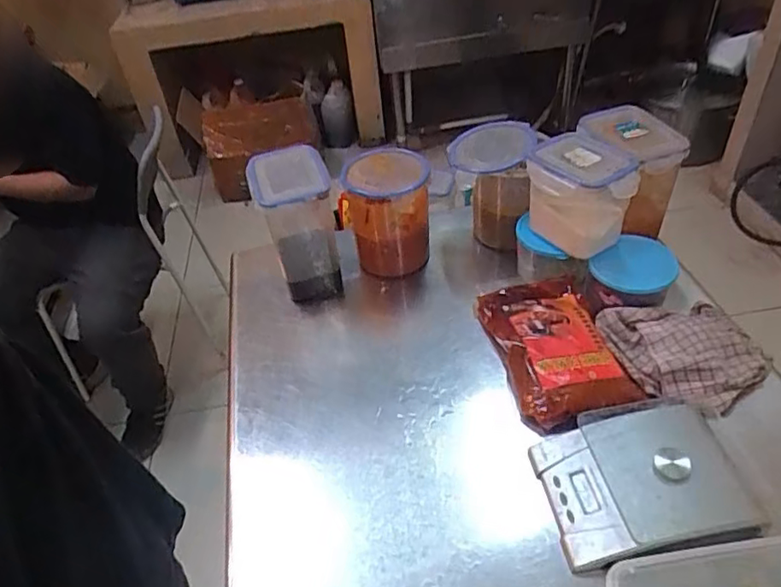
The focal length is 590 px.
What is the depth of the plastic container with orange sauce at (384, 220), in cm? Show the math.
Edge pixels: (388, 145), (388, 279)
True size ≈ 20.8 cm
Size in pixels = 279 − 145 = 134 px
Depth = focal length × true size / size in pixels = 590 × 20.8 / 134 = 91.6 cm
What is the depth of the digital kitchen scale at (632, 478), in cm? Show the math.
Edge pixels: (550, 507), (733, 464)
True size ≈ 19.6 cm
Size in pixels = √((733 − 550)² + (507 − 464)²) = 188 px
Depth = focal length × true size / size in pixels = 590 × 19.6 / 188 = 61.5 cm
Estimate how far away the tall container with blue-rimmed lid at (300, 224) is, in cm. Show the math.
Edge pixels: (281, 148), (322, 300)
True size ≈ 24.3 cm
Size in pixels = √((322 − 281)² + (300 − 148)²) = 157 px
Depth = focal length × true size / size in pixels = 590 × 24.3 / 157 = 91.3 cm
